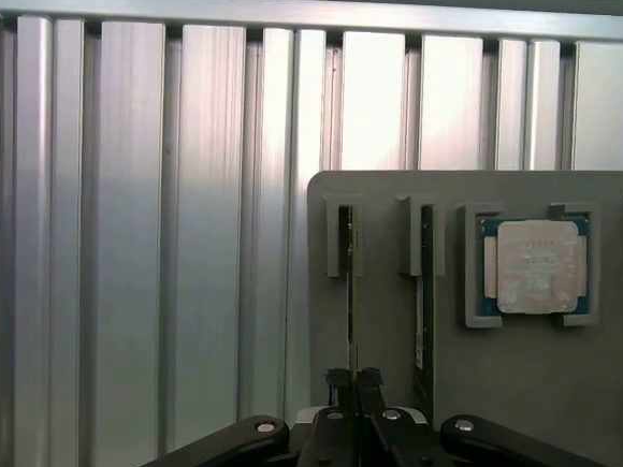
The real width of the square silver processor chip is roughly 42 mm.
